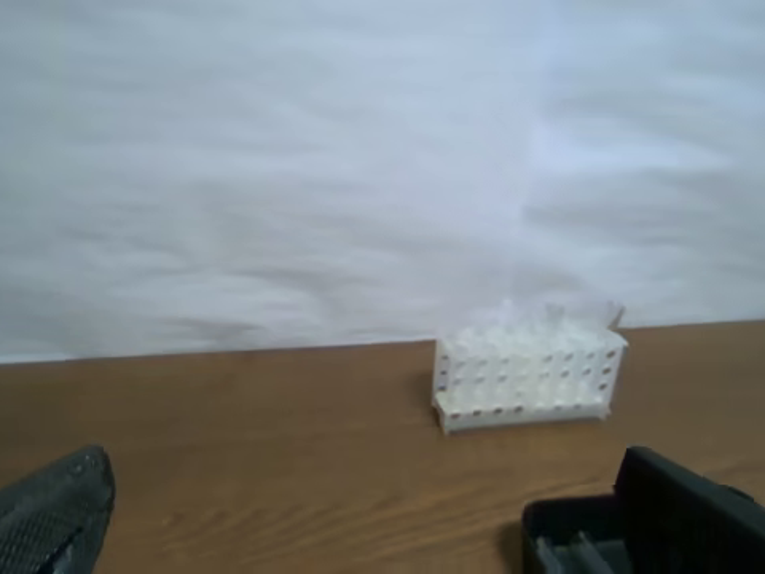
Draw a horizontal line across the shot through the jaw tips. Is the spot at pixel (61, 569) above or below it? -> Below
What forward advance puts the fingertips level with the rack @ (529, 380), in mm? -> 345 mm
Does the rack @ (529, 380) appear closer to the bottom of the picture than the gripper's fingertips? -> No
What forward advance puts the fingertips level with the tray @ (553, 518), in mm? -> 193 mm
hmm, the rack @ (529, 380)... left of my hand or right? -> Right
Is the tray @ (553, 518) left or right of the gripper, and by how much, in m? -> 0.135 m right
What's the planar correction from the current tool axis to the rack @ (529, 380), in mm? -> 155 mm right, then 230 mm down
